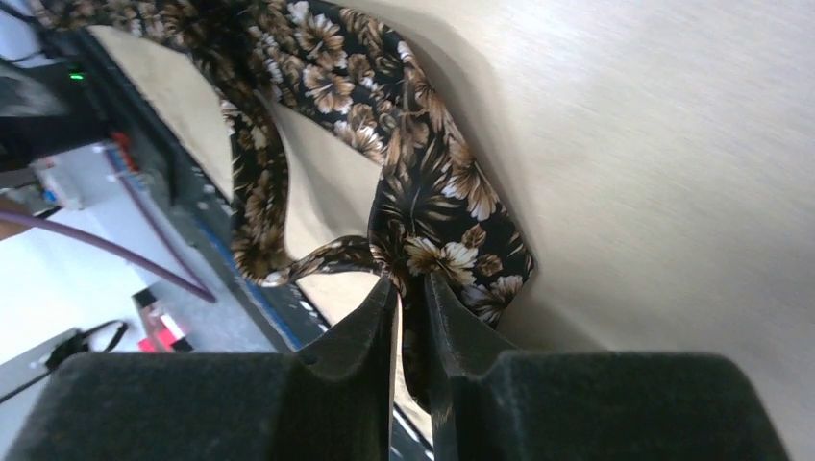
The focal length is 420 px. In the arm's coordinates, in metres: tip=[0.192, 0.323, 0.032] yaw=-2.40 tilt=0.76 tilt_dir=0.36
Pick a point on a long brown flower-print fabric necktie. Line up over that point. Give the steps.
Long brown flower-print fabric necktie: pixel (307, 55)
Spot straight below the gripper: (443, 254)
Error right in the picture ≈ -0.060 m
Error up in the picture ≈ 0.065 m
Picture right, in the arm's axes = (cos(yaw), sin(yaw)) = (cos(-2.40), sin(-2.40)) = (-0.737, -0.675)
Picture up, in the arm's axes = (-sin(yaw), cos(yaw)) = (0.675, -0.737)
Move = error right × picture right + error up × picture up = -0.060 × (-0.737, -0.675) + 0.065 × (0.675, -0.737) = (0.088, -0.007) m
Target = tip + move = (0.192, 0.323) + (0.088, -0.007) = (0.280, 0.316) m
Distance to move = √(0.088² + (-0.007)²) = 0.088 m
Lined up to begin with (within 0.02 m)? 0.088 ≥ 0.02, so no
